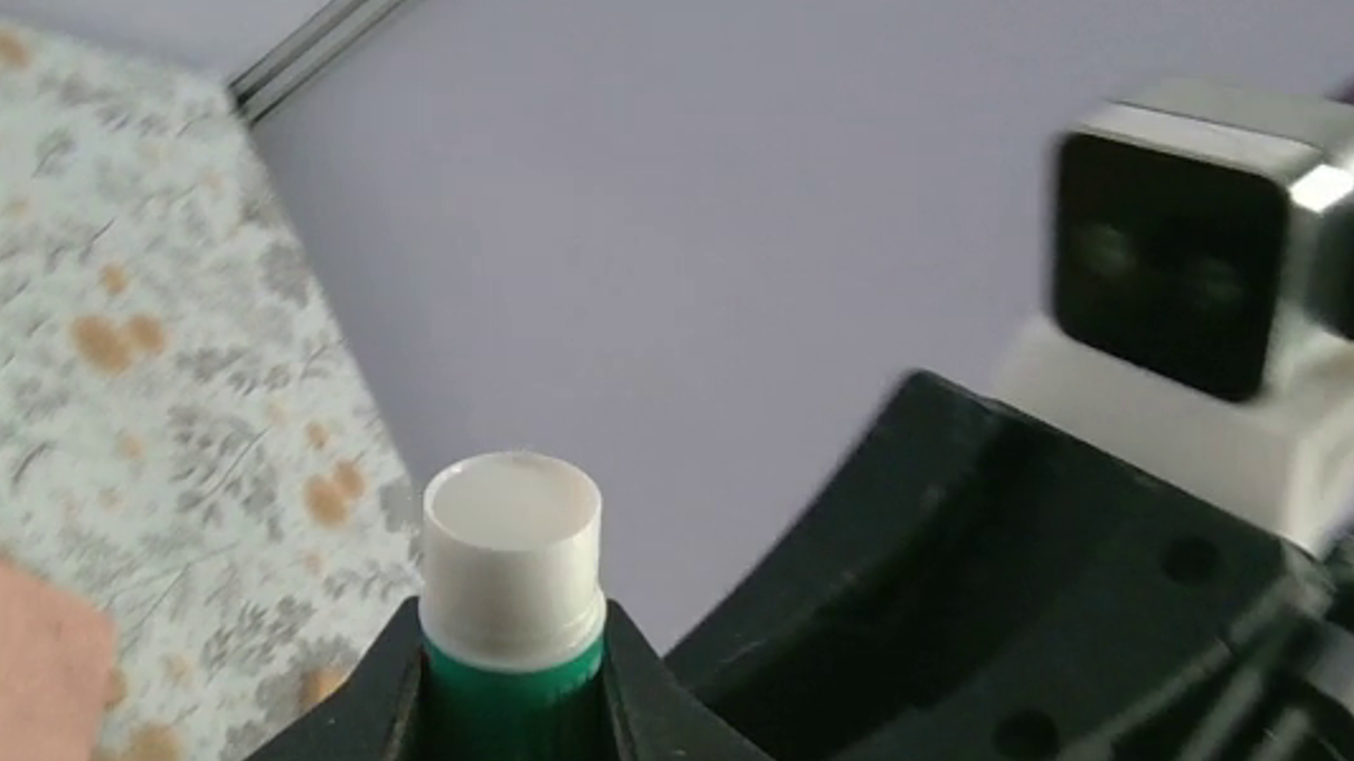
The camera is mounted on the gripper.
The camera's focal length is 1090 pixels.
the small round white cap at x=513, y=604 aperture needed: 17 mm
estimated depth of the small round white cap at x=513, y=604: 106 mm
